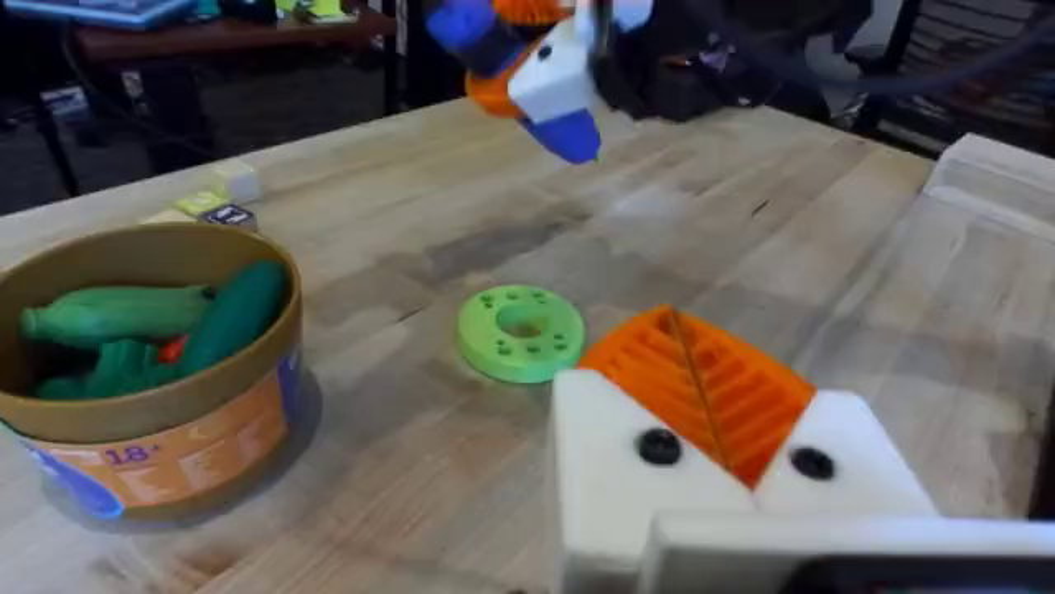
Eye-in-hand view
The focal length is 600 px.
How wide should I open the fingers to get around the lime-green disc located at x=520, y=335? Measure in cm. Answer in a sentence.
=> The real width of the lime-green disc located at x=520, y=335 is roughly 8.8 cm.
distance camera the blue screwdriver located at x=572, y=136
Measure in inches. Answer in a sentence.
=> The estimated depth of the blue screwdriver located at x=572, y=136 from the camera is 15.0 in.
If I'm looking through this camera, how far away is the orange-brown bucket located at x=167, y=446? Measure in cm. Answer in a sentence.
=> The estimated depth of the orange-brown bucket located at x=167, y=446 from the camera is 25.2 cm.
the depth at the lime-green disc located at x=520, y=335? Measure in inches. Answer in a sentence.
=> From the lens, the lime-green disc located at x=520, y=335 is about 16.7 in away.
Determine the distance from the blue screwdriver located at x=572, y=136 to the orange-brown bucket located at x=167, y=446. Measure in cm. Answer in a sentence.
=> Between the blue screwdriver located at x=572, y=136 and the orange-brown bucket located at x=167, y=446, the distance is 27.7 cm.
